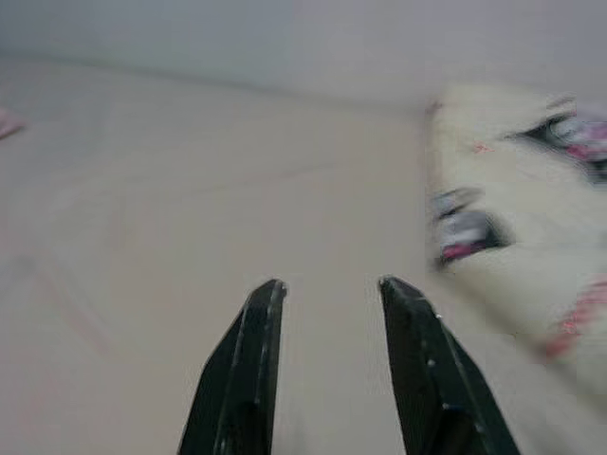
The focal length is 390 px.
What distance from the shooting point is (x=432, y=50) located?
0.86 metres

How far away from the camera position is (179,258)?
1.882 feet

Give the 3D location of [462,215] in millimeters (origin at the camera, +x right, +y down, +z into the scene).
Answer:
(238, -17, 588)

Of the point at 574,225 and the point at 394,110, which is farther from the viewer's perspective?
the point at 394,110

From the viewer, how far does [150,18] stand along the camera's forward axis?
918 millimetres

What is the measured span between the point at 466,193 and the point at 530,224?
0.10 m

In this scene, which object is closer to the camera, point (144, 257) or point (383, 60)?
point (144, 257)

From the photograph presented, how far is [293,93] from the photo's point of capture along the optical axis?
3.181 ft

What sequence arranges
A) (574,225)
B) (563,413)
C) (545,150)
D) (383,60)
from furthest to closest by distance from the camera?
(383,60), (545,150), (574,225), (563,413)

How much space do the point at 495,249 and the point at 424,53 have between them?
53.8cm

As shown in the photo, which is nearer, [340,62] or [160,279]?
[160,279]

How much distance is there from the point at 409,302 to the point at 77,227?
645 mm

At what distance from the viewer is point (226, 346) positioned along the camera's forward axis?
0.08 metres

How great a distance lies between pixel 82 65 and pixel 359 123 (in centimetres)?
74.9

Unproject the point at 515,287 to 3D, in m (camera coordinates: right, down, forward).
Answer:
(0.263, 0.076, 0.485)

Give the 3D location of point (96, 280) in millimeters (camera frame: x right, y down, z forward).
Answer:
(-289, 74, 539)

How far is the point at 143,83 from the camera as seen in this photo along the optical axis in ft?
3.16

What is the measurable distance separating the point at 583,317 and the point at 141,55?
106.2cm

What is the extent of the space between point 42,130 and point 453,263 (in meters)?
0.85

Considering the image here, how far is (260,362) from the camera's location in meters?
0.07

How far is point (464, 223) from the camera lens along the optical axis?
1.889ft

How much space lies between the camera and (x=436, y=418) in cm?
6.9

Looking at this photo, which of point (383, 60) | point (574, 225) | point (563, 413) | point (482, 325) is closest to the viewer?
point (563, 413)
